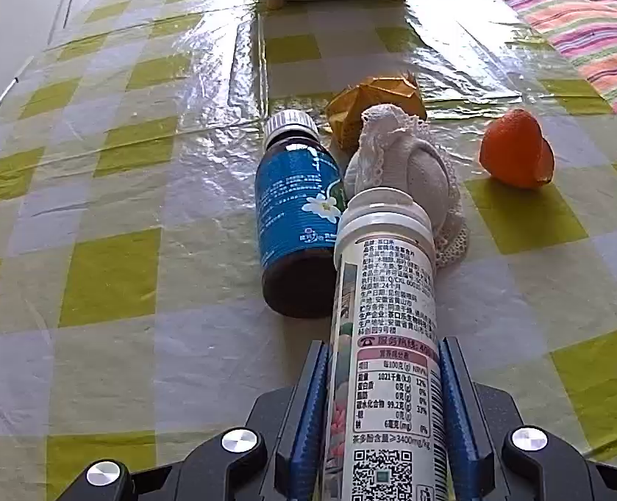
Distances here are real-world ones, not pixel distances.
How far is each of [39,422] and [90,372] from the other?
37 millimetres

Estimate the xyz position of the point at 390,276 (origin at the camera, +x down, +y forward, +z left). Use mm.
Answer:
(7, 118, -22)

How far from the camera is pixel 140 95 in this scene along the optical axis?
1.121 ft

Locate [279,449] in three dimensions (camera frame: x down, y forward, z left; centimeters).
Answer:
(3.8, 8.1, 0.7)

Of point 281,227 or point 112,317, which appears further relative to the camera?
point 112,317

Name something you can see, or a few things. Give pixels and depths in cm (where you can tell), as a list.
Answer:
- white plastic bottle (390,352): 10.1 cm
- table (99,176): 27.8 cm
- crumpled yellow wrapper (350,112)
- blue label (298,213): 18.3 cm

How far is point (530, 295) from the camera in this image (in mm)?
195

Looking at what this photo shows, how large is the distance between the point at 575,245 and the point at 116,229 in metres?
0.254

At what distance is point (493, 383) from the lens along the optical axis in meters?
0.170

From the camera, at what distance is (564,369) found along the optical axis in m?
0.169

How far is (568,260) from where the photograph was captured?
0.205 meters

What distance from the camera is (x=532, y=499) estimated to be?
2.48 inches

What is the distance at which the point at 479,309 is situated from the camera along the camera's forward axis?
0.634 ft

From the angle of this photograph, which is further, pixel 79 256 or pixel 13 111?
pixel 13 111

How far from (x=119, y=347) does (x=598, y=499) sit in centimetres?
19.5

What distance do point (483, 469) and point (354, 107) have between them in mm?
194

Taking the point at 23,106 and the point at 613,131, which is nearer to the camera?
the point at 613,131

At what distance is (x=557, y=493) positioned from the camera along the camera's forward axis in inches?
2.30
